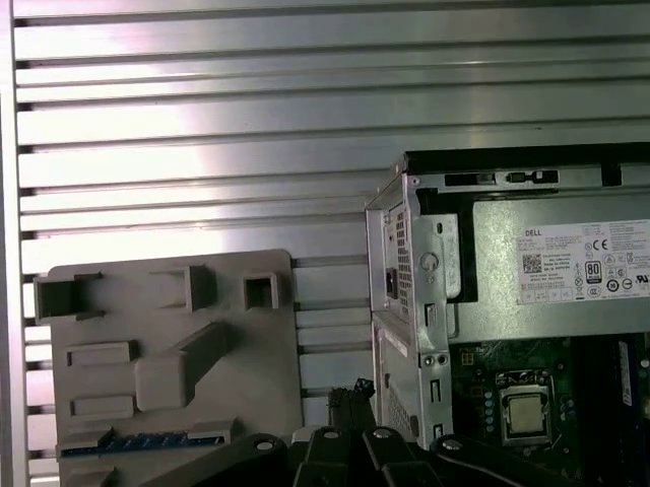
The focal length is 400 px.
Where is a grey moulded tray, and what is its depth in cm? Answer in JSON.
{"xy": [175, 350], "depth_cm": 24.2}
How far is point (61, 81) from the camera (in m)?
0.374
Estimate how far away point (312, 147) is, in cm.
37.5
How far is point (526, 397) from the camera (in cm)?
35.0
